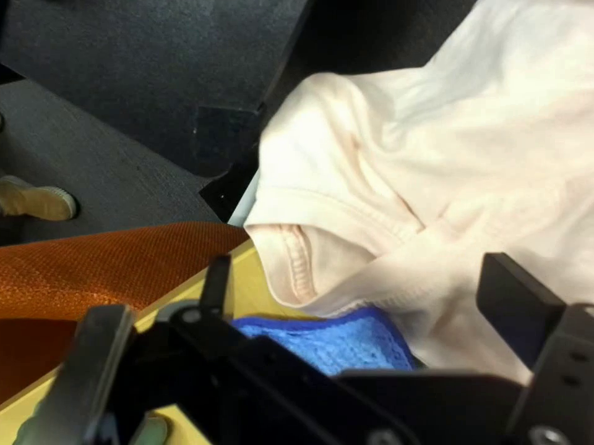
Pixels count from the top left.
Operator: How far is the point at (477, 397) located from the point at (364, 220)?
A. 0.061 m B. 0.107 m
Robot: B
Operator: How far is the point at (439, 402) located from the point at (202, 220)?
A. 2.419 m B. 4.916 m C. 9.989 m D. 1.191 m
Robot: D
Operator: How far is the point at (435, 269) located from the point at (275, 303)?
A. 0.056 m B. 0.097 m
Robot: B
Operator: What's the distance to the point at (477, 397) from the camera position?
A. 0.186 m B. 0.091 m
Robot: B
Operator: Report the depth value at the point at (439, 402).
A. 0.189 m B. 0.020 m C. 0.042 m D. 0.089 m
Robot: D
